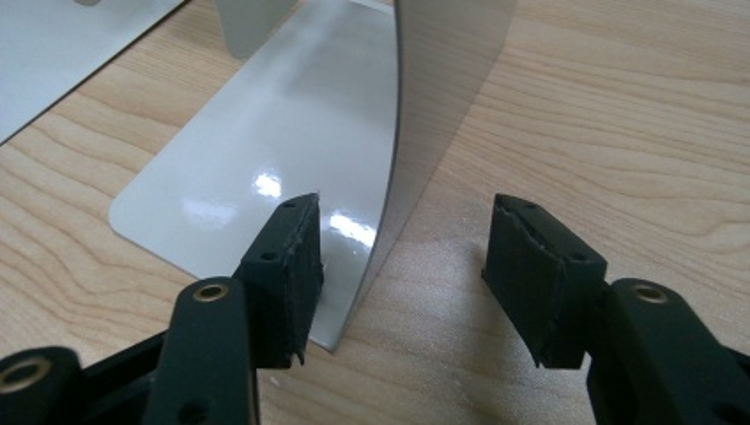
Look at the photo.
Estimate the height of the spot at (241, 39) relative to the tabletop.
0.0 centimetres
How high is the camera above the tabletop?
10.3 centimetres
